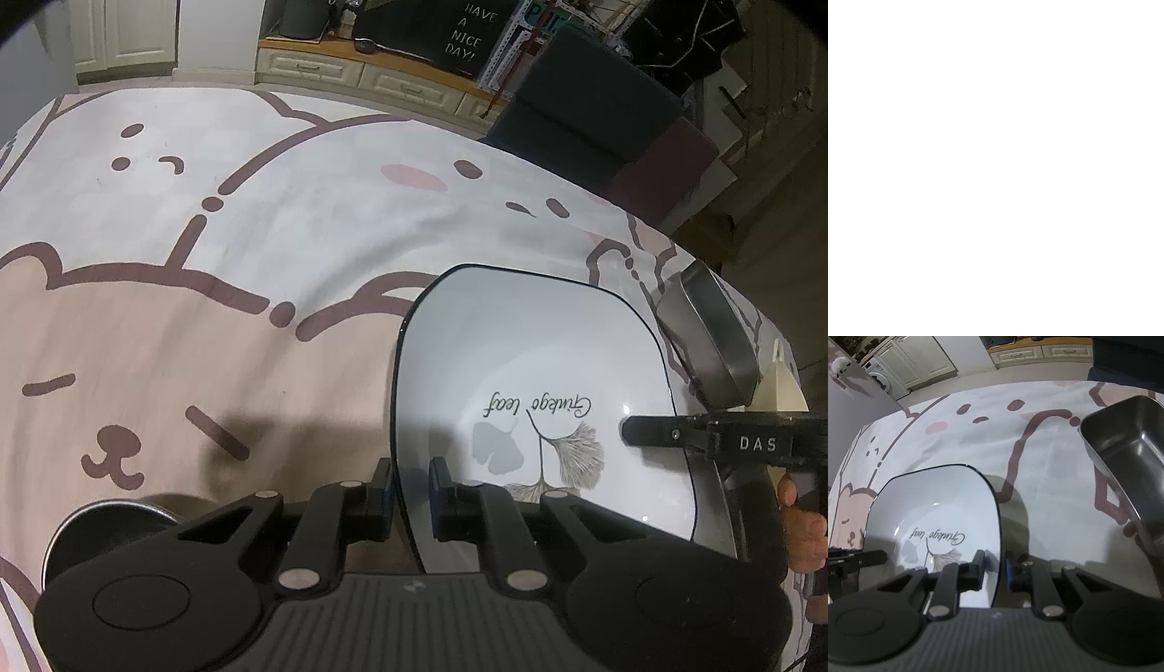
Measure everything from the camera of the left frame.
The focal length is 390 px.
Input: What depth does the camera see the point at (368, 383) at?
Output: 193 millimeters
Input: Please estimate how far the round dark metal bowl at (103, 533) lies from the bear-print tablecloth at (206, 320).
Output: 116 millimeters
Input: distance from camera to the bear-print tablecloth at (206, 320)?
Output: 175 millimeters
Input: What is the distance between the camera and the point at (429, 231)?
Output: 244 millimeters
Input: Would you say the point at (323, 85) is behind the round dark metal bowl at (103, 533), depth-wise, from the camera's view? Return a boolean.
Output: true
Input: Depth to the point at (574, 473), please.
Output: 198 millimeters
Input: Is the distance from the camera to the point at (549, 223) greater than the distance to the point at (101, 288)? Return a boolean.
Output: true
Input: How far are the point at (549, 223) and the point at (429, 231) from each other?
Output: 119 millimeters
